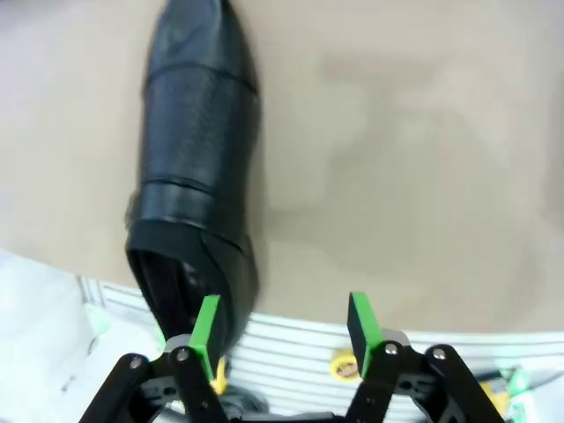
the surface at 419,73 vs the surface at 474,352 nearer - the surface at 419,73
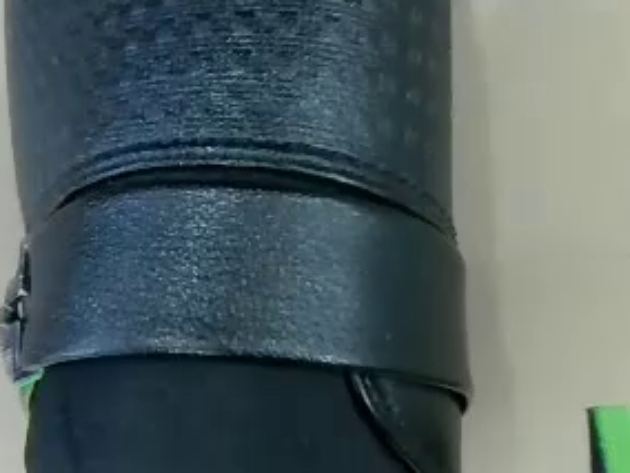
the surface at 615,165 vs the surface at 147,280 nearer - the surface at 147,280
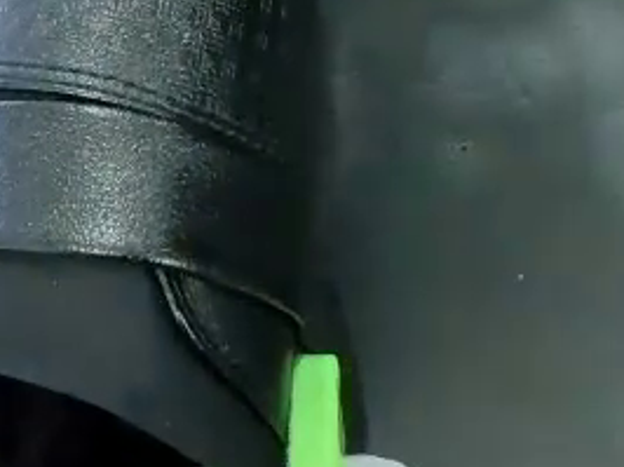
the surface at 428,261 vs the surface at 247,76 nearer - the surface at 247,76
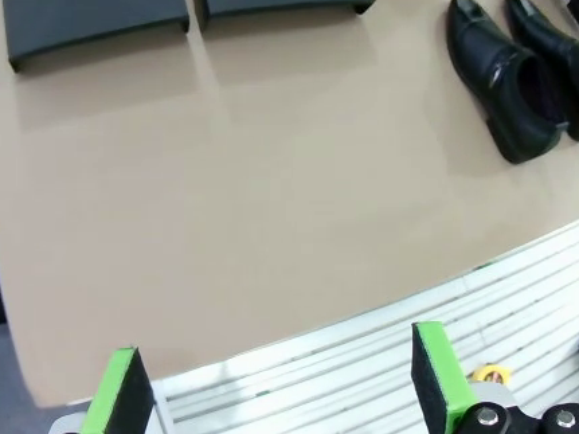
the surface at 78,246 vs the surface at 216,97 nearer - the surface at 78,246
